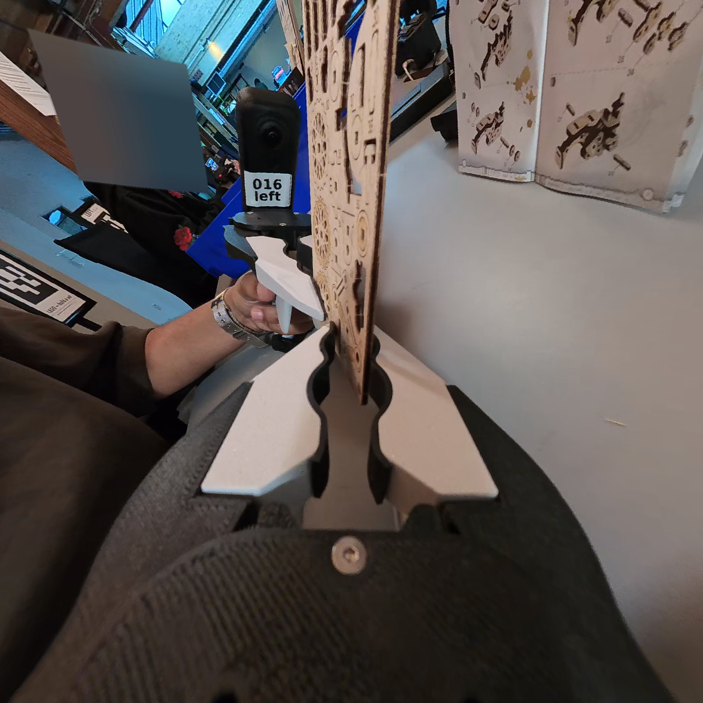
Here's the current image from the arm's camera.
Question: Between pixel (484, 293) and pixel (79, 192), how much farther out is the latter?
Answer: 425.2 cm

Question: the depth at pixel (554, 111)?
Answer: 16.8 cm

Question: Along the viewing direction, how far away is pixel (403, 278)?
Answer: 24.7 cm

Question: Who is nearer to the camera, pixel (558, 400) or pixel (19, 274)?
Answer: Pixel (558, 400)

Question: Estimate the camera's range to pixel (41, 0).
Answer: 375.9 cm

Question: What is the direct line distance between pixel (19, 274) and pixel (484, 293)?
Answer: 123.8 cm

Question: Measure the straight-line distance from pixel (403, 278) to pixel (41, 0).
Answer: 691.0 cm

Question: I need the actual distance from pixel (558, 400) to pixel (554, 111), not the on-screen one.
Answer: 16.5 cm

